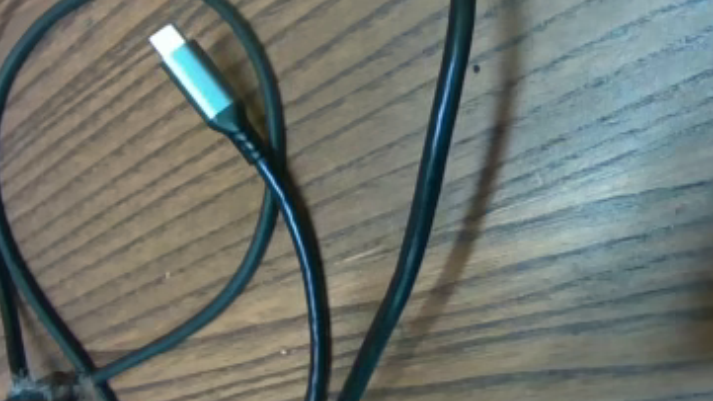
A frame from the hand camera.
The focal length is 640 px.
Tell me if pixel (688, 301) is beyond 9.4 inches from the camera. (yes/no) -> no
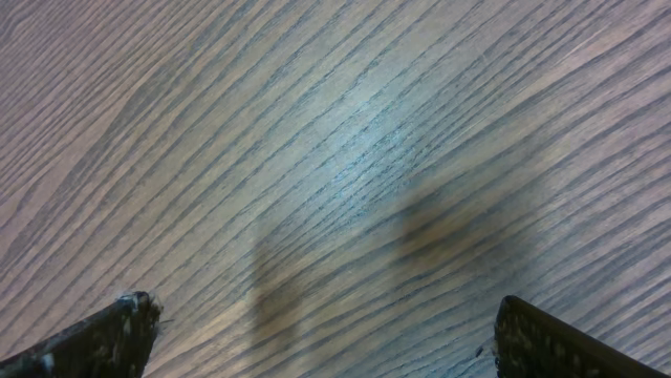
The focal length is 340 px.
Tell me if pixel (423, 191) is beyond 10 inches from the camera. (yes/no) -> no
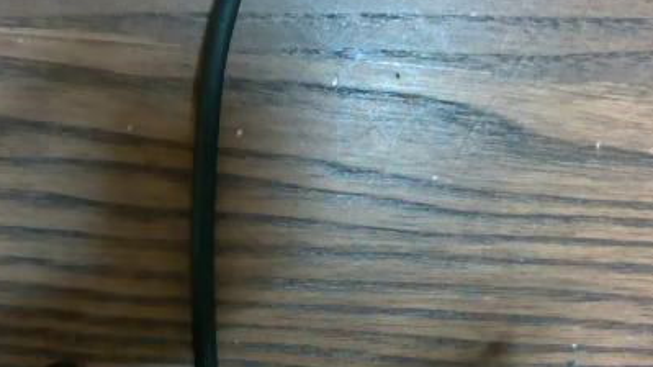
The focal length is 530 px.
Tell me if pixel (126, 366) is beyond 2 inches from the camera. (yes/no) -> yes
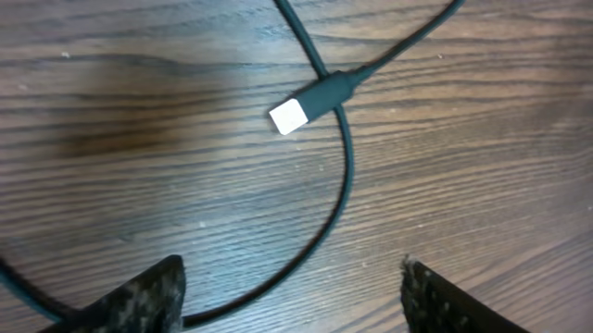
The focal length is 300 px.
Tell me if pixel (294, 188) is beyond 3 inches from the camera. (yes/no) -> yes
